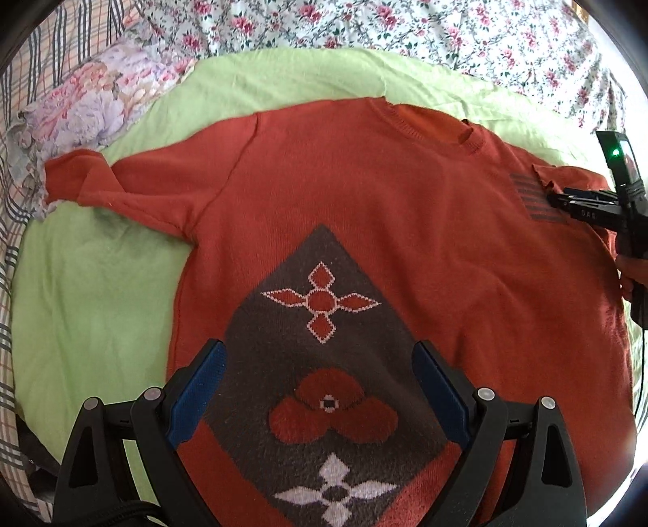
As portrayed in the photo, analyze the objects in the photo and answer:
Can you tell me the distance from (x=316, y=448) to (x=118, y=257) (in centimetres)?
24.5

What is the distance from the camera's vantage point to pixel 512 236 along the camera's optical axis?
20.3 cm

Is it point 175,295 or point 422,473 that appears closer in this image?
point 422,473

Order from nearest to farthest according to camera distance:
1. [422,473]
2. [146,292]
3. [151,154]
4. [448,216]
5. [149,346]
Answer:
1. [422,473]
2. [149,346]
3. [146,292]
4. [448,216]
5. [151,154]

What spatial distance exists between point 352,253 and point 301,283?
4.5cm

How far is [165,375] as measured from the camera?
5.76 inches

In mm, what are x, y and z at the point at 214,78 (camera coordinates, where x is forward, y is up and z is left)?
(338, 370, 199)

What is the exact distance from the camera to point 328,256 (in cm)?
18.5

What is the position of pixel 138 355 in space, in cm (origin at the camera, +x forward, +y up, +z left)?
(15.1, -6.4, 14.1)

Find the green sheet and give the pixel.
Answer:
(101, 292)

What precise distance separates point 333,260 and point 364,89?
0.309 metres

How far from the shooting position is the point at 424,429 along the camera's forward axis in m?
0.122

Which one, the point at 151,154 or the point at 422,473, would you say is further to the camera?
the point at 151,154

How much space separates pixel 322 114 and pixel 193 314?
0.273m

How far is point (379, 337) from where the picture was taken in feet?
0.510

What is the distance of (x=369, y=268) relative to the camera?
18.2cm

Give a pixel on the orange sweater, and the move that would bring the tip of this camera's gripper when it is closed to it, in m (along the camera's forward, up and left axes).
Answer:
(364, 211), offset (0.075, 0.087, -0.039)

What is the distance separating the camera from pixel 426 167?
233mm

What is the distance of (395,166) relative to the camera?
23.3 cm
